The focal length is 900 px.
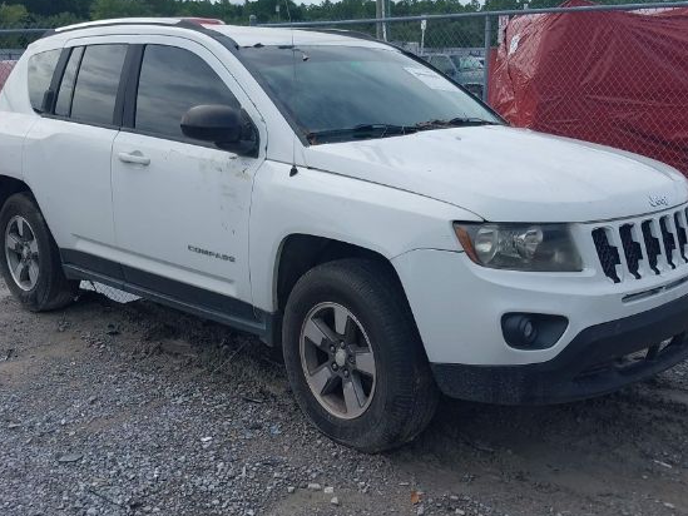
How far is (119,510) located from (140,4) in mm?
24492

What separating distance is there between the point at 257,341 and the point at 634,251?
260 cm

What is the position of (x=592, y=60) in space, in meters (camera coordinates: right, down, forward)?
(3.02, -2.40, 10.80)

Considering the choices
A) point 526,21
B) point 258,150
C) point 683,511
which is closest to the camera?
point 683,511

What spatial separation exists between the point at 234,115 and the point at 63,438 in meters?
1.73

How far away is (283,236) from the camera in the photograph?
4.08 metres

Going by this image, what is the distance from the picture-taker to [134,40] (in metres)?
5.14

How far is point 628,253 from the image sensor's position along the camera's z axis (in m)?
3.68

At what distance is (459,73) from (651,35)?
2504 millimetres

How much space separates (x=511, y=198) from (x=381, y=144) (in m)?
0.81

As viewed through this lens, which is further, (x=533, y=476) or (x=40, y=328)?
(x=40, y=328)

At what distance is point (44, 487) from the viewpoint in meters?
3.85

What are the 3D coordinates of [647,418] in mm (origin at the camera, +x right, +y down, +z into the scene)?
(1462, 775, 4344)

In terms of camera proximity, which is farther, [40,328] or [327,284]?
[40,328]

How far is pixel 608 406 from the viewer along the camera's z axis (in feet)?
14.7

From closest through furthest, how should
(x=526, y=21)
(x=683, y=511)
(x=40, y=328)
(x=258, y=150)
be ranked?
(x=683, y=511) → (x=258, y=150) → (x=40, y=328) → (x=526, y=21)

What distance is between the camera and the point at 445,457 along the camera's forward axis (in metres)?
4.03

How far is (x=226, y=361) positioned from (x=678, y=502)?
2630 millimetres

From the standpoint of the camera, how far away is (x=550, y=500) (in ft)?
12.1

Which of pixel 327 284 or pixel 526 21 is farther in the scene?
pixel 526 21

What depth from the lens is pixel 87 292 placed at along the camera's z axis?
6.56m

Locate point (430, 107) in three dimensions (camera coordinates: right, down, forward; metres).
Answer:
(0.47, -0.82, 4.81)

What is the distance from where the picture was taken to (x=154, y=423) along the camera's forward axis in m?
4.46
